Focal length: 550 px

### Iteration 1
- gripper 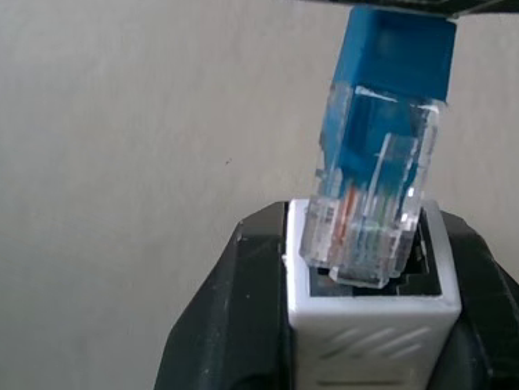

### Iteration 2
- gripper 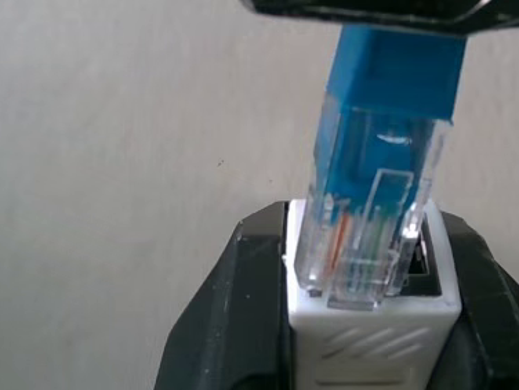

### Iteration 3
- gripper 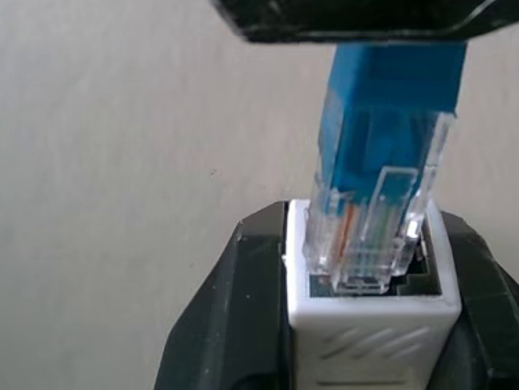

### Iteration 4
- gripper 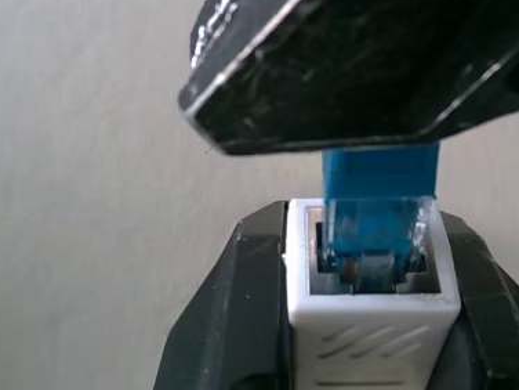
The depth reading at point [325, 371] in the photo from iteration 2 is 7.3 centimeters.
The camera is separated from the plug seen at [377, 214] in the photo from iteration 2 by 6.2 centimeters.
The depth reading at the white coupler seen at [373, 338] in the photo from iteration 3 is 6.7 centimeters.
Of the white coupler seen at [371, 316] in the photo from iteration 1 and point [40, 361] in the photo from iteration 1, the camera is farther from point [40, 361] in the photo from iteration 1.
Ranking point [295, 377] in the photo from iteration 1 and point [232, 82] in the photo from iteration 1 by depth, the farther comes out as point [232, 82] in the photo from iteration 1.
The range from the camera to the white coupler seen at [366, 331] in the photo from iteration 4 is 6.8 centimeters.
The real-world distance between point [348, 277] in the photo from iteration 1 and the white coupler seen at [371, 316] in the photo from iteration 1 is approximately 0.5 centimeters.
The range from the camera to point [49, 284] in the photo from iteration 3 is 9.9 centimeters.
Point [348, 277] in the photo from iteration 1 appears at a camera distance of 6.5 centimeters.
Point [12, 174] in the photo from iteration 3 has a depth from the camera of 10.5 centimeters.
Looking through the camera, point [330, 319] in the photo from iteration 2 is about 6.6 centimeters away.
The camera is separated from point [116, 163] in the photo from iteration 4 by 10.2 centimeters.
